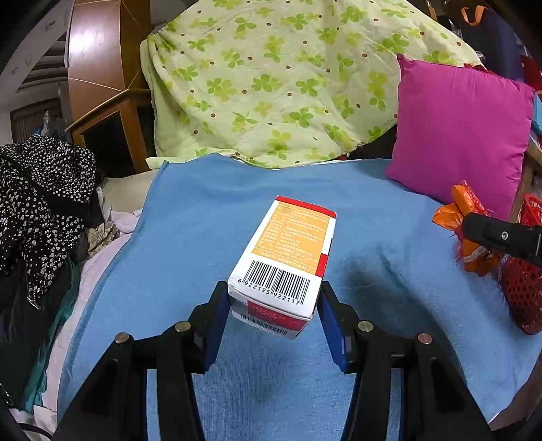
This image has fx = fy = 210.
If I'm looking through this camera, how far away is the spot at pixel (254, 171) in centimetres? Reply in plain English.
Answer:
About 63.5 cm.
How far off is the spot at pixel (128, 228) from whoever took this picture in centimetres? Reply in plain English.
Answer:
49.3 cm or so.
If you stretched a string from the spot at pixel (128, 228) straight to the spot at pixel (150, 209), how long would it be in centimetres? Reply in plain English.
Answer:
Best guess: 8.7 cm.
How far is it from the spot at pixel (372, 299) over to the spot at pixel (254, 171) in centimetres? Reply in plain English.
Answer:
Just about 50.9 cm.
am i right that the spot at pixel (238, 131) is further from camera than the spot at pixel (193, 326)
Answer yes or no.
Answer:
yes
